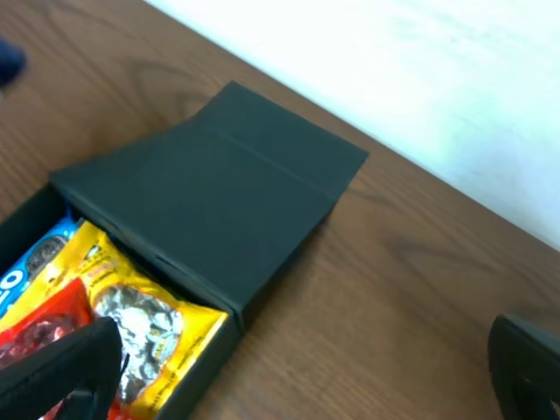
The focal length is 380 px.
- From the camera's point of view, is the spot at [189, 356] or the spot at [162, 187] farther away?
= spot at [162, 187]
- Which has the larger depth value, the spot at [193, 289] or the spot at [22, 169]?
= spot at [22, 169]
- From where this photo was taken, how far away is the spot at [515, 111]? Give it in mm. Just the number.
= 350
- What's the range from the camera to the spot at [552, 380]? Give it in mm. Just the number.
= 68
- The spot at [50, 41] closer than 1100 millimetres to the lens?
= yep
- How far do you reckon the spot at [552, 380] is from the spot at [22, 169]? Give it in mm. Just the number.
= 489
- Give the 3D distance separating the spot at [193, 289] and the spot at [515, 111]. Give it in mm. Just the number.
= 337
